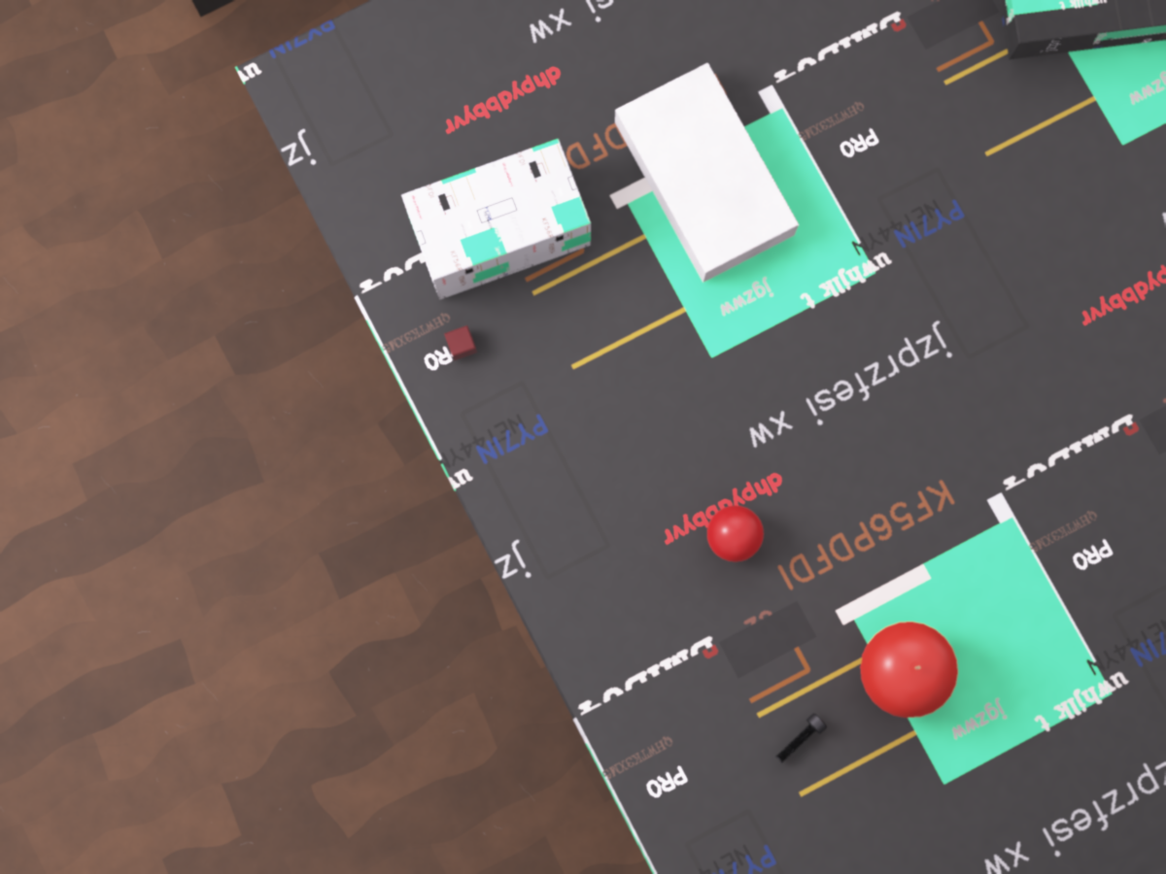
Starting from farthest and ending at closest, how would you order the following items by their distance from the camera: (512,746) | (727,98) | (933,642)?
(512,746)
(727,98)
(933,642)

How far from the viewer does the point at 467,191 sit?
1.47 m

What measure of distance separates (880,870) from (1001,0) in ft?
2.28

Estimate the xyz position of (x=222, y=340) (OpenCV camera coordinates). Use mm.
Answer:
(-403, -108, 2162)

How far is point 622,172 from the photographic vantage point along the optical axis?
5.057 feet

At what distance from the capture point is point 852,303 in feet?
5.00

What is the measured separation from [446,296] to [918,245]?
37.6 centimetres

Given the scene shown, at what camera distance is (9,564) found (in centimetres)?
212.4

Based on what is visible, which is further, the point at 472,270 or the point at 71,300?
the point at 71,300

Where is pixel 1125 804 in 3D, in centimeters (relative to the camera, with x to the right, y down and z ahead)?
(41.1, 27.9, 146.4)

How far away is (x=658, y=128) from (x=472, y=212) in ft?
0.54

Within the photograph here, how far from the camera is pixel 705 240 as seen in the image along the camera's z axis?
1.50 metres

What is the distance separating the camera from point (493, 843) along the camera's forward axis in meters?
2.08

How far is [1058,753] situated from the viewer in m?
1.47

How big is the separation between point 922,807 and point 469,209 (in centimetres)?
56.9

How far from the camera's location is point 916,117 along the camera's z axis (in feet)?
5.08

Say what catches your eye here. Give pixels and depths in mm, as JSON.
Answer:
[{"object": "box", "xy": [705, 172], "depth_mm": 1507}, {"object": "ball", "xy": [735, 533], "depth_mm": 1454}]

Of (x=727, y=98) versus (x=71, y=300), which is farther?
(x=71, y=300)
